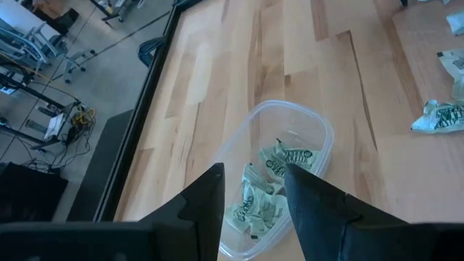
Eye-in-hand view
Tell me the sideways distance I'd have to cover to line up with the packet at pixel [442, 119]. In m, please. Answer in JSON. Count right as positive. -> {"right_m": 0.160}
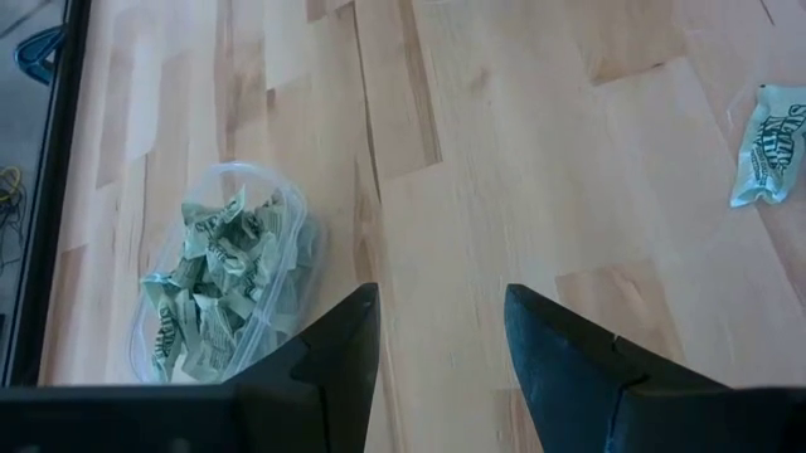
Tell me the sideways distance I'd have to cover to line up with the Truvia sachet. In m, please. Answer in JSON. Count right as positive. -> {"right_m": 0.141}
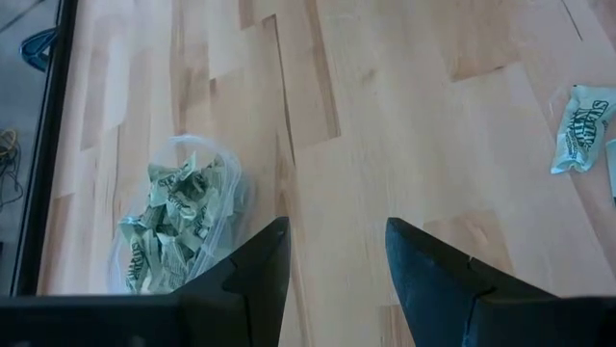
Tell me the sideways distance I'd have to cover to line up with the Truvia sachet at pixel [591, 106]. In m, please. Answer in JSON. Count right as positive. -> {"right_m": 0.151}
